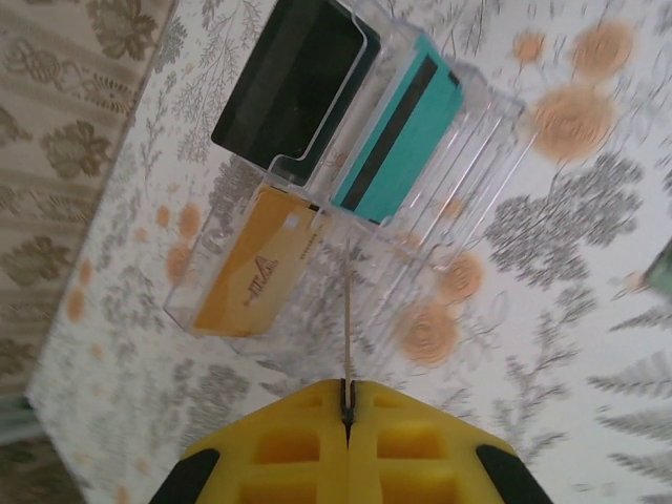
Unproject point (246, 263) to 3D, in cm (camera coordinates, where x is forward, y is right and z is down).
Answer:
(22.2, -5.1, 0.6)

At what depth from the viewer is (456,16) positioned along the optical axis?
0.27 m

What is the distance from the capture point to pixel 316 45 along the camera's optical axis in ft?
0.66

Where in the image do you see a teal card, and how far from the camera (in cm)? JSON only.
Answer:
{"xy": [401, 131], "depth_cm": 21.8}

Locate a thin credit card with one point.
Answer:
(348, 315)

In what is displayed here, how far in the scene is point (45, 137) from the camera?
0.42 metres

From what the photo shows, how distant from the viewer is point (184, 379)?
1.196 ft

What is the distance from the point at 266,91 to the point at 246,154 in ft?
0.11

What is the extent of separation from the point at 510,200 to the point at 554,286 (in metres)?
0.06

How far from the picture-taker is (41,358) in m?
0.54

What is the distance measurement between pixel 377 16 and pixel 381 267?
18.3cm

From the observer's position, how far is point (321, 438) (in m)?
0.07

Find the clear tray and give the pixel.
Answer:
(420, 240)

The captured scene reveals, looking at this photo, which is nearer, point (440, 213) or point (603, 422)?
point (603, 422)

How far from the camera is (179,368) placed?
1.211 feet

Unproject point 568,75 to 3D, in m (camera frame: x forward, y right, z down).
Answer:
(0.229, 0.130, -0.101)

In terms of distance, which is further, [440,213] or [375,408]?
[440,213]

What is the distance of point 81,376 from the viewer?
44.8 centimetres

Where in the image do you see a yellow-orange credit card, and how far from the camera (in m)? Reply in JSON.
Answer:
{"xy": [255, 276], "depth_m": 0.231}

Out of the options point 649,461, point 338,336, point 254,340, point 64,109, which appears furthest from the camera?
point 64,109

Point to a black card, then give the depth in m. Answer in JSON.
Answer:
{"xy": [294, 84], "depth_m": 0.204}

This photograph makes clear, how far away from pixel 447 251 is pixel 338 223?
8.2 centimetres
